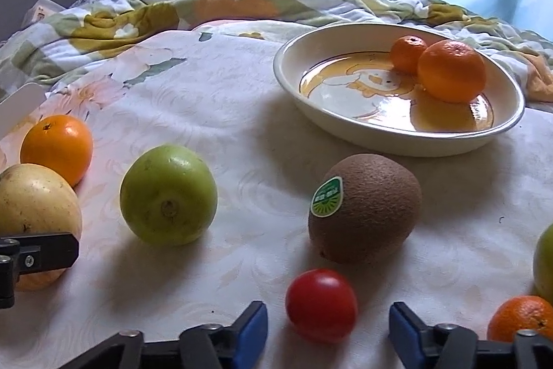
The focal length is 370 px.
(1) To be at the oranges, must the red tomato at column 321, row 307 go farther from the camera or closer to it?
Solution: Farther.
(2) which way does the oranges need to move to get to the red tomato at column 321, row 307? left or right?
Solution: Left.
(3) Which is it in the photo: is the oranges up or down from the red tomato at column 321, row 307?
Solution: Up.
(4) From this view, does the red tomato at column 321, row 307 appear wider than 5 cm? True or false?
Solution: False.
